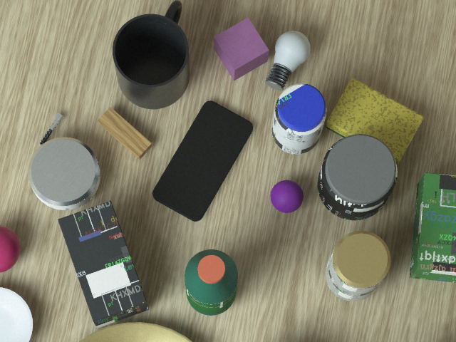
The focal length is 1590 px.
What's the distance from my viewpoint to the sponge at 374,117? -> ~1.93 metres
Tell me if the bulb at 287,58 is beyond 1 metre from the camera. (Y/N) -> Y
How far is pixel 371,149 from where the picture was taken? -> ~1.85 metres
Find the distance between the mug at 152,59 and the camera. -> ~1.97 metres
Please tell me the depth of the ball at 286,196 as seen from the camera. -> ~1.89 metres
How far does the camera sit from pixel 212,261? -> ~1.74 metres
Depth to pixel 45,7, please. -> ~1.98 metres
